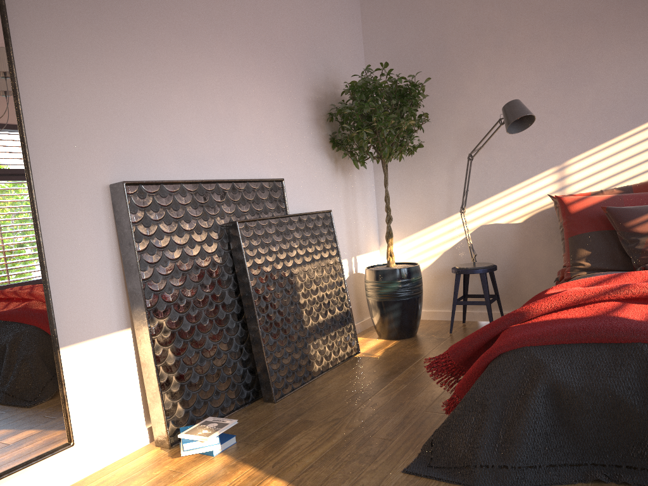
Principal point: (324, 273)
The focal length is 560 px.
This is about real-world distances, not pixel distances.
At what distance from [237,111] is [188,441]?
6.21ft

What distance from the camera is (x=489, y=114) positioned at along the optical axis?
14.0ft

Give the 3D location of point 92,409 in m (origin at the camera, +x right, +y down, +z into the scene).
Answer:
(-1.01, 0.59, 2.44)

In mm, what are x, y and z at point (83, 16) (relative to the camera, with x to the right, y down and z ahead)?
(-1044, -1120, 2436)

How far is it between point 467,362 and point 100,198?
183 centimetres

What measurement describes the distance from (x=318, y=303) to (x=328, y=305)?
0.37 feet

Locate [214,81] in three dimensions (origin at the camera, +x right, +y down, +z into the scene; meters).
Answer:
(-0.61, -1.08, 3.14)

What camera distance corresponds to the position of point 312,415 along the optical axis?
285 cm

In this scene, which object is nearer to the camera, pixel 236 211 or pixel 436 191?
pixel 236 211

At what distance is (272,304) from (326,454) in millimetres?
1043

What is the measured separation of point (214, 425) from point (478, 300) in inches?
105

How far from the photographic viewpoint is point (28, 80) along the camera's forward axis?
7.28 ft

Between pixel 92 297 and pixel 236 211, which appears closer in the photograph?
pixel 92 297

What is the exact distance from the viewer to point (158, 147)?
2.78 metres

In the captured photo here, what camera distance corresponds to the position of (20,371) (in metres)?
2.16

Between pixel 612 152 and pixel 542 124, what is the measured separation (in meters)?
0.52

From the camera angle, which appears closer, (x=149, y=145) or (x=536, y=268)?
(x=149, y=145)

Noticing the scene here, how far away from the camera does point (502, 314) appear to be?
4.32 metres

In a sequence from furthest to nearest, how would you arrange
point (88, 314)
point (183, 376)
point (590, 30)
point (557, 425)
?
point (590, 30), point (183, 376), point (88, 314), point (557, 425)

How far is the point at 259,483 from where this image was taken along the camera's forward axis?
220 cm

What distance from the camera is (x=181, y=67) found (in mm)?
2925

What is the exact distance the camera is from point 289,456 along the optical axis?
2.41 m

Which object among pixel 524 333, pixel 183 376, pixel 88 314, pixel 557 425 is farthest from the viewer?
pixel 183 376
